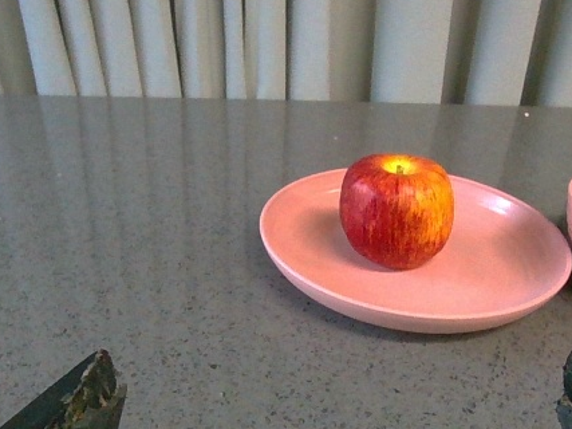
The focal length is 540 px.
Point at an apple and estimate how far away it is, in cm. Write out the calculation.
Position in the image: (398, 209)
Edges: (396, 154), (396, 270)
Size in pixels = 270 - 154 = 116 px
Physical size ≈ 7.2 cm
Depth = focal length × physical size / size in pixels = 540 × 7.2 / 116 = 33.5 cm
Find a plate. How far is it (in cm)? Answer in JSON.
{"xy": [497, 278], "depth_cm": 33.3}
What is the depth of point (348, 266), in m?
0.346
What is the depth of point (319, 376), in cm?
26.4
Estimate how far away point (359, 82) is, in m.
0.746
